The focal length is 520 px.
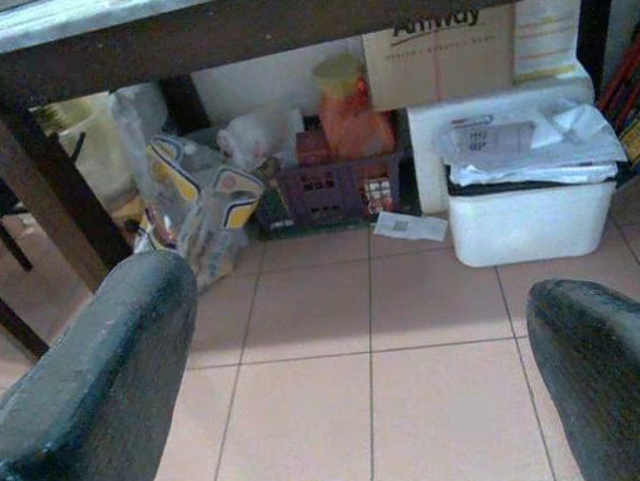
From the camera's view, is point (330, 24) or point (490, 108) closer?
point (330, 24)

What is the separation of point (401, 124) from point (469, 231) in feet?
1.085

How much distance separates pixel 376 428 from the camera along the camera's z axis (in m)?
0.884

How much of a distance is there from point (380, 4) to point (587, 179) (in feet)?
1.769

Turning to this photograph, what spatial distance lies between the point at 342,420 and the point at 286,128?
0.736 metres

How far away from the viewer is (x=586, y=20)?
1132 millimetres

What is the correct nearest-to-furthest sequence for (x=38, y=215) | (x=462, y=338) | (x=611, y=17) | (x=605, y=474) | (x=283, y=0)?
(x=605, y=474) < (x=283, y=0) < (x=38, y=215) < (x=462, y=338) < (x=611, y=17)

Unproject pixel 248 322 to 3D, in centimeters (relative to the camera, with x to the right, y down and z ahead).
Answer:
(-15.8, 18.1, 113.5)

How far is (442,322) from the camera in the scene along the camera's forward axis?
100.9 cm

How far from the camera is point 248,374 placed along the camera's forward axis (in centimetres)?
103.2

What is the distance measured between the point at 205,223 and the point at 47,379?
1.088m

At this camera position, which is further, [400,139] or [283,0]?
[400,139]

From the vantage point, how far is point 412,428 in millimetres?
867

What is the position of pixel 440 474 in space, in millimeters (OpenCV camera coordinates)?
(192, 372, 801)

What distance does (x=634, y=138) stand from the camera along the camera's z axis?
101.8cm

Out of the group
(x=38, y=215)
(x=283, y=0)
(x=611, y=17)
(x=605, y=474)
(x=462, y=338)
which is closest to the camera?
(x=605, y=474)

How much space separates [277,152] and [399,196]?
0.320 meters

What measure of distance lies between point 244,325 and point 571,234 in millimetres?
704

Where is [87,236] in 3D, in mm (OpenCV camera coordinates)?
(-379, -6, 848)

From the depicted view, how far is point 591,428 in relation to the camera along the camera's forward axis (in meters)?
0.080

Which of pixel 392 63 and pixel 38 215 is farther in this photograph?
pixel 392 63

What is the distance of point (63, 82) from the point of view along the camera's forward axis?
676mm

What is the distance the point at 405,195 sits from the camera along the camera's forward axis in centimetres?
128.4
